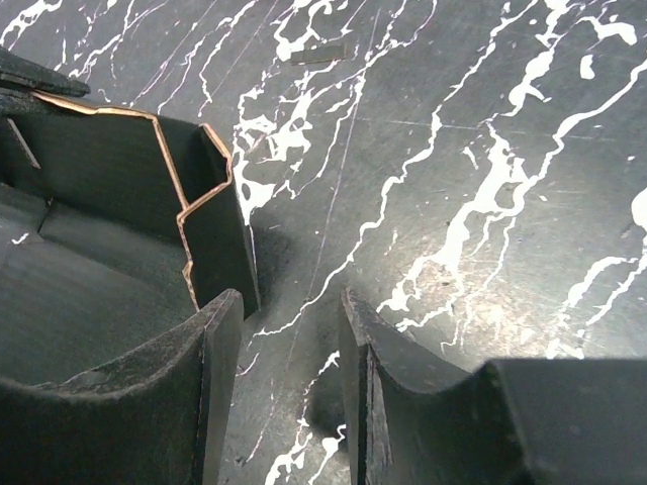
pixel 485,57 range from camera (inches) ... 8.2
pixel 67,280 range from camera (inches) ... 9.4
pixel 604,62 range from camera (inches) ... 7.7
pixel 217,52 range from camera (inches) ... 9.7
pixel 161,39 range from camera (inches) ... 10.2
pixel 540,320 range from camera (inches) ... 7.1
